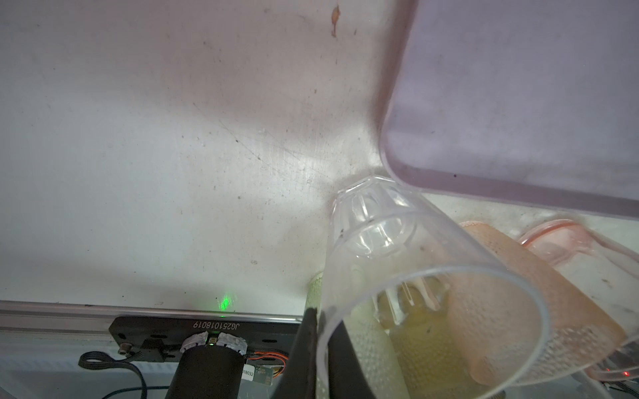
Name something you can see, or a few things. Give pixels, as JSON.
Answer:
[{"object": "clear faceted glass", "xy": [398, 263]}]

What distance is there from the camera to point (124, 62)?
0.11m

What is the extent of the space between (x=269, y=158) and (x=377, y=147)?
6.7 cm

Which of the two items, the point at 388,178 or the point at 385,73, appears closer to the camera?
the point at 385,73

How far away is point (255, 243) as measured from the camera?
0.18 meters

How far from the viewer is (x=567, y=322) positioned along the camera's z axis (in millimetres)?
103

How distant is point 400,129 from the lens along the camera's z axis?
128 millimetres

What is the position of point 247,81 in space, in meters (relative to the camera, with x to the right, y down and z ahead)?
(-0.038, -0.056, 0.115)

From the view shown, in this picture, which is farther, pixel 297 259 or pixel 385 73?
pixel 297 259

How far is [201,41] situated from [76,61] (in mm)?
63

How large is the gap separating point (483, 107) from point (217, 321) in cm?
27.7

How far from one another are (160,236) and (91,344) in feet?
0.63

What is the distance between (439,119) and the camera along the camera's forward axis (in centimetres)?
12.6

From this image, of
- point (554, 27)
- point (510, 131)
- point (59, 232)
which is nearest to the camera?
point (554, 27)

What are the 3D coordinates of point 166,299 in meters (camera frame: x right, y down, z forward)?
(-0.146, 0.091, 0.211)

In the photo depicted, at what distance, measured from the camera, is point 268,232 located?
171 mm

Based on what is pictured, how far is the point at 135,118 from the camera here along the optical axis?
12.4cm

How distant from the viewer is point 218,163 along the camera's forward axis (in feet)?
0.46
